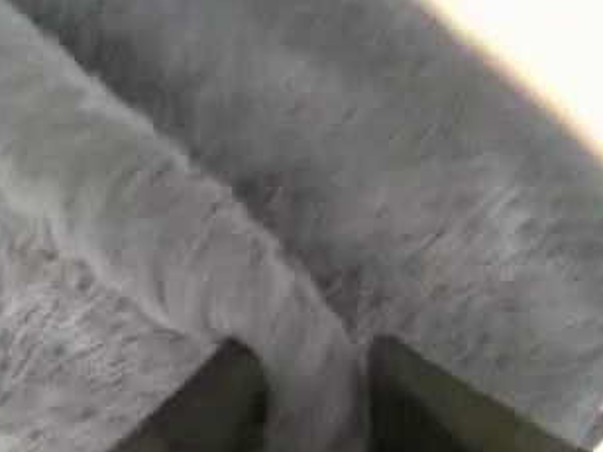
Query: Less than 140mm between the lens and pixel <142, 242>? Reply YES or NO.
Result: YES
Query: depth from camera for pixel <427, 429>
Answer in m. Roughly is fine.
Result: Roughly 0.08m.
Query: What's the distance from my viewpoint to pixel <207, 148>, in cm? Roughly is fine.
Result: Pixel <207, 148> sits about 13cm away.
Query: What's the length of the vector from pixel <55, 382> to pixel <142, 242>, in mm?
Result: I'd say 33mm.
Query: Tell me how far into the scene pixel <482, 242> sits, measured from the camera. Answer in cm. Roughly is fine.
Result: About 13cm.
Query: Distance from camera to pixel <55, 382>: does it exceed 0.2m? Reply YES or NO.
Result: NO
